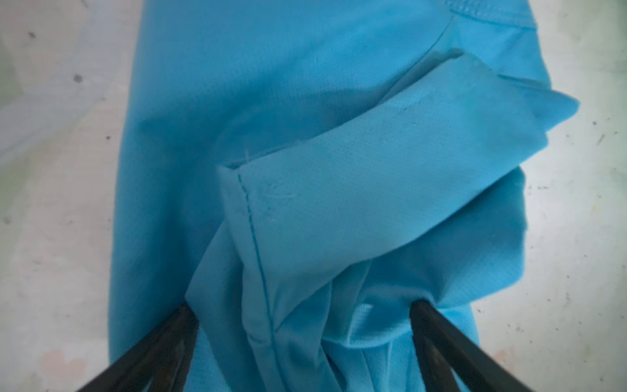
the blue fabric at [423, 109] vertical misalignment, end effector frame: up by 7.4 cm
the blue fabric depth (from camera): 9.0 cm
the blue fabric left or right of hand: right
